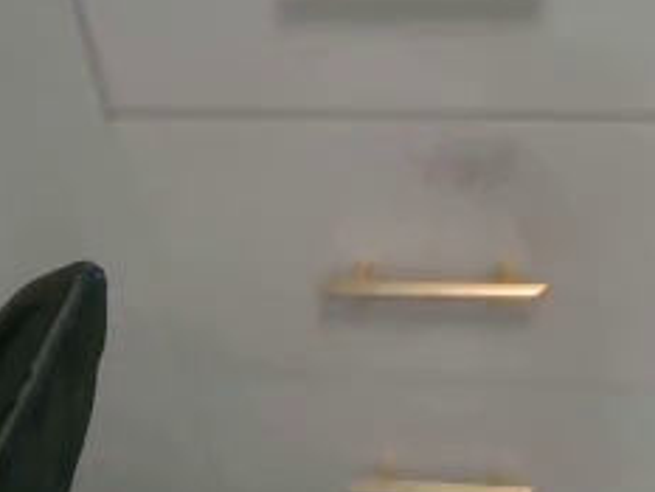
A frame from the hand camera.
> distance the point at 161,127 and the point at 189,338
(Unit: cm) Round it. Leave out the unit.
18
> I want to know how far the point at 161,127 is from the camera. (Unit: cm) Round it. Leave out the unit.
57
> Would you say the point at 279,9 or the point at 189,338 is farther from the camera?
point at 189,338
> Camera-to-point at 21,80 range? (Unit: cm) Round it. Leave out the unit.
57
